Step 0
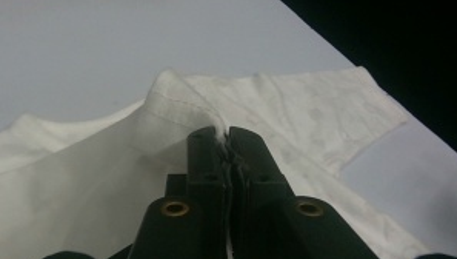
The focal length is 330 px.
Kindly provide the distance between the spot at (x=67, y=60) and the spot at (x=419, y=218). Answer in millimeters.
314 mm.
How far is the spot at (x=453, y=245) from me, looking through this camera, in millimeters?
289 mm.
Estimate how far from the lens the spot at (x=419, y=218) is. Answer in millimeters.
294 mm.
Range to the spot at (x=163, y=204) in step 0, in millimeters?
70 mm.
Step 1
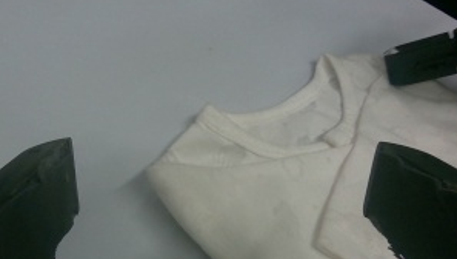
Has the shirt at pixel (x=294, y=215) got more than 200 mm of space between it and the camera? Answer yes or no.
No.
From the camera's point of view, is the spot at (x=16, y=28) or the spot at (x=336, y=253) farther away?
The spot at (x=16, y=28).
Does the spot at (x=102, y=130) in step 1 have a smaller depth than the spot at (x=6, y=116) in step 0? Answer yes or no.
Yes.
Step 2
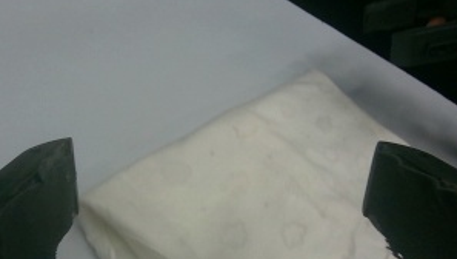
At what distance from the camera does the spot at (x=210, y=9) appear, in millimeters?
375 mm.
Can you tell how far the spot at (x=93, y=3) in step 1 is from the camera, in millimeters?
226 mm.
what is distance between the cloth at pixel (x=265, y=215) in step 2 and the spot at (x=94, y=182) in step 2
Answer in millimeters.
93 mm.
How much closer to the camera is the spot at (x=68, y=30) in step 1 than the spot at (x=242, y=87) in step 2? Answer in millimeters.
89 mm.
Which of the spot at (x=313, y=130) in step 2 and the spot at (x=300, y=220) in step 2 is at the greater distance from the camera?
The spot at (x=313, y=130) in step 2.
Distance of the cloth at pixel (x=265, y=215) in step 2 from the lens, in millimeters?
181 mm.
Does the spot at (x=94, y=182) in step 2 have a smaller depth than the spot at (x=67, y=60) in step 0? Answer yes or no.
Yes.
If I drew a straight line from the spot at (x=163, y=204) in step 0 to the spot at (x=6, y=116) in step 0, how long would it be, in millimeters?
180 mm.
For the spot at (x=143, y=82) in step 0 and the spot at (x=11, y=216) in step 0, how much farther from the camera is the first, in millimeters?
107 mm.
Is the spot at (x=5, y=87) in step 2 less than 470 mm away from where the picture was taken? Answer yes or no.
Yes.
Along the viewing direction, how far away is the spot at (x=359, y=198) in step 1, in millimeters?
175 mm.
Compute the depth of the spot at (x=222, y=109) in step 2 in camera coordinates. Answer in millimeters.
257 mm.
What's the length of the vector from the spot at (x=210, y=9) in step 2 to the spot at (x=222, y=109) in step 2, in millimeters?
167 mm.
